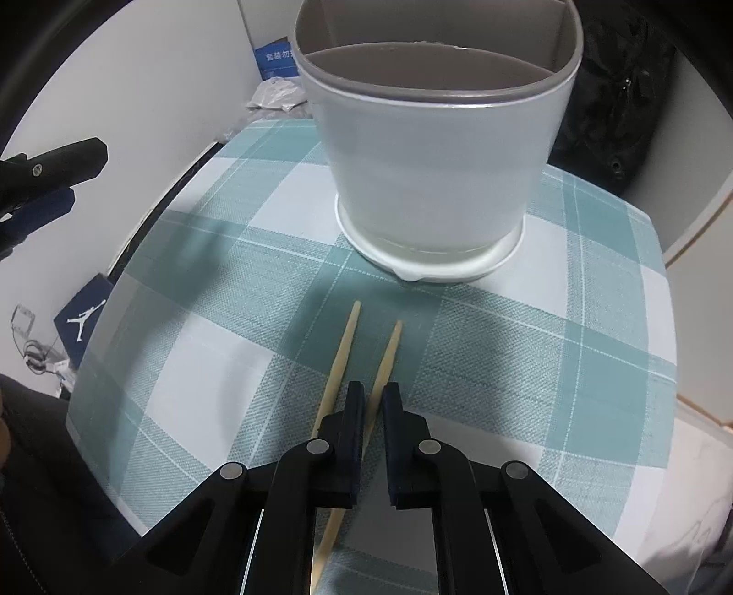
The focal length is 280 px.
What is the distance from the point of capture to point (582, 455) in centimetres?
10.3

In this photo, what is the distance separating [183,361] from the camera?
0.140m

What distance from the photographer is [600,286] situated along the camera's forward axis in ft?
0.458

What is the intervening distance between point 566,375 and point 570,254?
0.274 feet

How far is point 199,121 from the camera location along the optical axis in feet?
2.429

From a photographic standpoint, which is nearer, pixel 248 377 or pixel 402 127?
pixel 402 127

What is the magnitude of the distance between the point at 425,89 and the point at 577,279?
14.8 centimetres

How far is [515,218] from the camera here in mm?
113

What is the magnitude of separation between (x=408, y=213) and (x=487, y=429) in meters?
0.100

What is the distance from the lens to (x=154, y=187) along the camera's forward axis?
0.710 meters

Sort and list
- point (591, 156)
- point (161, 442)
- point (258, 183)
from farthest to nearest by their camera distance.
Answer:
1. point (591, 156)
2. point (258, 183)
3. point (161, 442)

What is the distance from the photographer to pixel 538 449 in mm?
109

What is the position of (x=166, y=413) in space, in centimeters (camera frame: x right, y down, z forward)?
(-12.4, 5.7, 12.7)

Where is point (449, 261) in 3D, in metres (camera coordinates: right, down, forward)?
(0.037, -0.028, 0.136)

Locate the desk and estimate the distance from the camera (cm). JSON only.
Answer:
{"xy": [573, 357], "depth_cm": 12.5}

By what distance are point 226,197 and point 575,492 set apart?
1.017ft

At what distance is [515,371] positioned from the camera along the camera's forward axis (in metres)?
0.126

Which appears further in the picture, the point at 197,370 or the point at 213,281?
the point at 213,281
